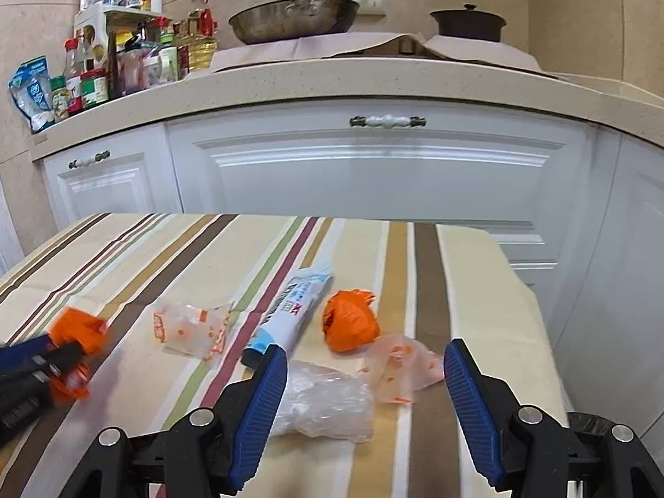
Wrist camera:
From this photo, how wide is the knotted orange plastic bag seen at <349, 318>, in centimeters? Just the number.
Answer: 3.8
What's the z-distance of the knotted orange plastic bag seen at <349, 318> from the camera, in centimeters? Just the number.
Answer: 22.2
